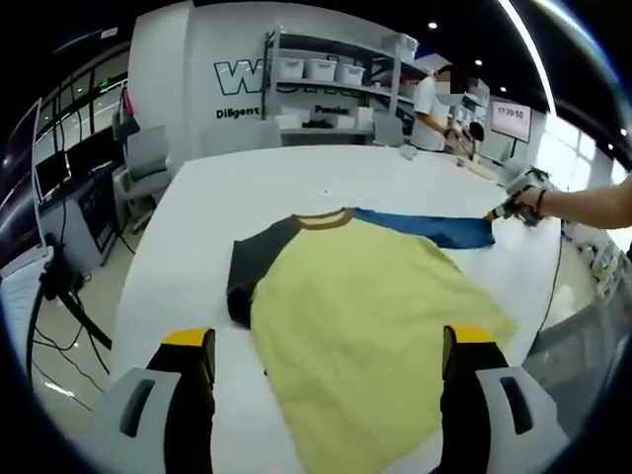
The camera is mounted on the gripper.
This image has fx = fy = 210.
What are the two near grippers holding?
Nothing visible
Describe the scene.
A yellow shirt with one dark sleeve and one blue sleeve is spread out on a white table, with two grippers in the foreground. An arm reaches in from the right holding a device near the blue sleeve. Behind the table are shelves with white bins, chairs, a wall with lettering and a person in a white top.
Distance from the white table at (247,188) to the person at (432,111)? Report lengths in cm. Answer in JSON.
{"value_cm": 152.4}
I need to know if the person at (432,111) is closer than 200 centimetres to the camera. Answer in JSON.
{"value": true}
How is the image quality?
The room is brightly lit, but the wide-angle view is distorted and somewhat soft, with dark corners.
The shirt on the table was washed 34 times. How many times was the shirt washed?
The shirt was washed 34 times.
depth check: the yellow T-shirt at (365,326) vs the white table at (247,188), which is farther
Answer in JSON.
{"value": "white table"}
